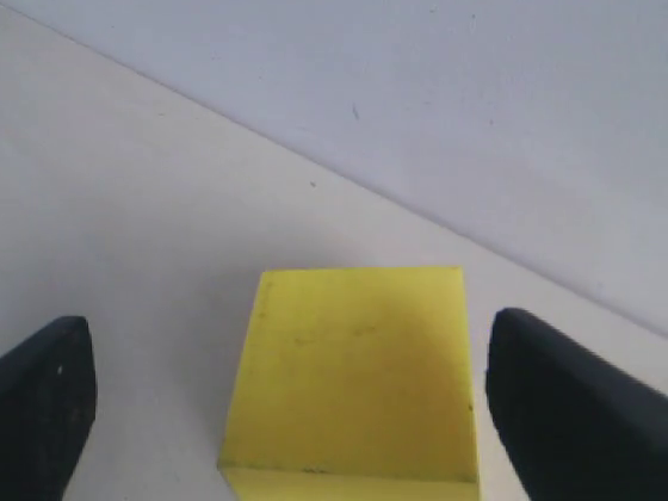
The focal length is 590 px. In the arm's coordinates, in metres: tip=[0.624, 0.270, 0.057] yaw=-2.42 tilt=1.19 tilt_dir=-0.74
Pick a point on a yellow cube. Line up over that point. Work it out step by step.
Yellow cube: at (351, 376)
Going straight down, the gripper lands at: (314, 407)
Error right in the picture ≈ 0.009 m
Error up in the picture ≈ 0.007 m
Picture right, in the arm's axes = (cos(yaw), sin(yaw)) = (cos(-2.42), sin(-2.42)) = (-0.751, -0.661)
Picture up, in the arm's axes = (-sin(yaw), cos(yaw)) = (0.661, -0.751)
Move = error right · picture right + error up · picture up = 0.009 · (-0.751, -0.661) + 0.007 · (0.661, -0.751) = (-0.002, -0.011) m
New position = tip + move = (0.624, 0.270) + (-0.002, -0.011) = (0.622, 0.259) m
Length of the move = √((-0.002)² + (-0.011)²) = 0.011 m
Lined up to begin with (within 0.02 m)? 0.011 < 0.02, so yes
